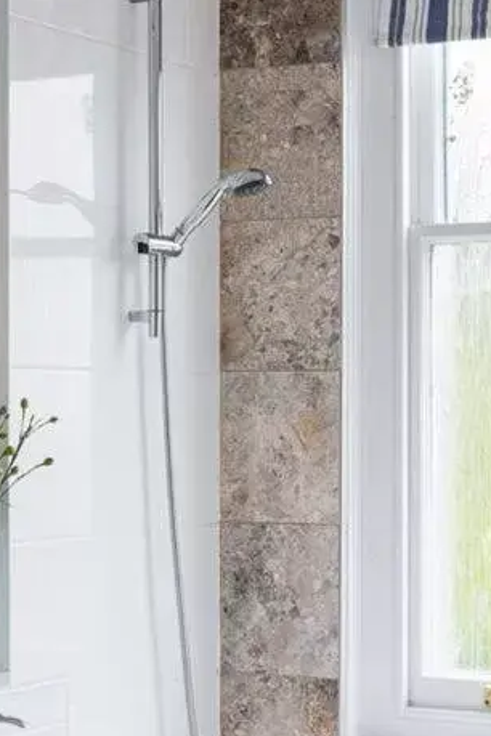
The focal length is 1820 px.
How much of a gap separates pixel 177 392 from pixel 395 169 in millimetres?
599

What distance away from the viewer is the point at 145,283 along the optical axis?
11.0ft

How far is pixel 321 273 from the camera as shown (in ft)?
11.5

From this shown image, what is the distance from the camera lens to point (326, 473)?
11.5 ft

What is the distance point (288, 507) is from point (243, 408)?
0.22 metres

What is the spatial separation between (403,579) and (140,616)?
525 millimetres

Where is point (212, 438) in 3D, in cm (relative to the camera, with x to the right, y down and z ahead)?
(-6, 14, 357)

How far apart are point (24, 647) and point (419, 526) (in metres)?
0.88

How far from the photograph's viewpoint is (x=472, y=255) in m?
3.47

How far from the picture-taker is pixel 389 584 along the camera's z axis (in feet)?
11.5

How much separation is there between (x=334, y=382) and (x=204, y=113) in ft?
1.92

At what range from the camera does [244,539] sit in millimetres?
3558

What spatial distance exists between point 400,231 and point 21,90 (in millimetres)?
855

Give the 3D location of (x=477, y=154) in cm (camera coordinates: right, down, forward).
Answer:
(44, -41, 347)

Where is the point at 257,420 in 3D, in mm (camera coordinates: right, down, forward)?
(24, 104, 3553)

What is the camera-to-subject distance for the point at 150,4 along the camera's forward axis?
10.9ft

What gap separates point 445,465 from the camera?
11.5 ft

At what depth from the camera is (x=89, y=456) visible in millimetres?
3168

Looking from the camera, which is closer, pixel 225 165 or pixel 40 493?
pixel 40 493
